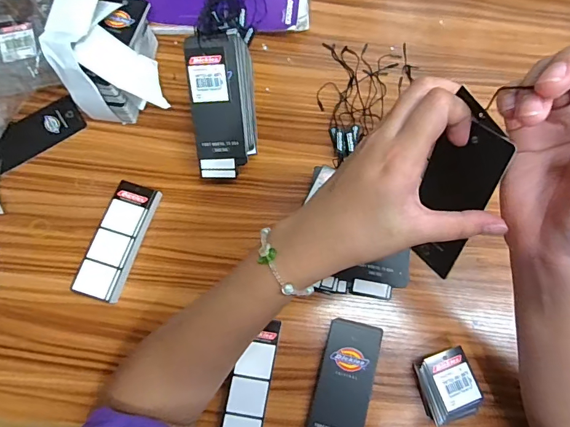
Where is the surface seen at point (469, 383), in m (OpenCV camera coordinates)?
(0.169, 0.155, 0.340)

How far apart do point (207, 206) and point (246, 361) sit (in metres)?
0.17

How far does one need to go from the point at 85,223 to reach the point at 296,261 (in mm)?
291

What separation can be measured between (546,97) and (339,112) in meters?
0.31

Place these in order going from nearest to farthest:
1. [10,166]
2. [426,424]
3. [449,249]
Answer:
1. [449,249]
2. [426,424]
3. [10,166]

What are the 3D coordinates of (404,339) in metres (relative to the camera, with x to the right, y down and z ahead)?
(0.121, 0.127, 0.383)

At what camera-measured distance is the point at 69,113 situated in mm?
489

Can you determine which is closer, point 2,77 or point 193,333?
point 193,333

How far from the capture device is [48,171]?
46.5cm

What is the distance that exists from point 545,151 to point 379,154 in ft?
0.28

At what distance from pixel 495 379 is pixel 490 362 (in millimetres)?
16

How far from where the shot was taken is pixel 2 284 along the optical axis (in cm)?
43.3

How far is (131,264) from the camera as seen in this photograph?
422 millimetres

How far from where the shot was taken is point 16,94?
1.528ft

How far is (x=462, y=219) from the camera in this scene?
22.2cm

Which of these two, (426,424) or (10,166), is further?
(10,166)

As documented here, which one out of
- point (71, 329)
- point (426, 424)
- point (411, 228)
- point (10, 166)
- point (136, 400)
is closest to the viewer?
point (411, 228)

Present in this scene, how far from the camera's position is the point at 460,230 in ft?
0.73

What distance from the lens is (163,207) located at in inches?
17.38

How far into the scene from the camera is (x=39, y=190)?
46.1 cm

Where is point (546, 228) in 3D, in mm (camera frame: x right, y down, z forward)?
(137, 8, 193)

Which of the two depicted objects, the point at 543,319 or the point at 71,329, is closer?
the point at 543,319

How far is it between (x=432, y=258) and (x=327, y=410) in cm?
18.7
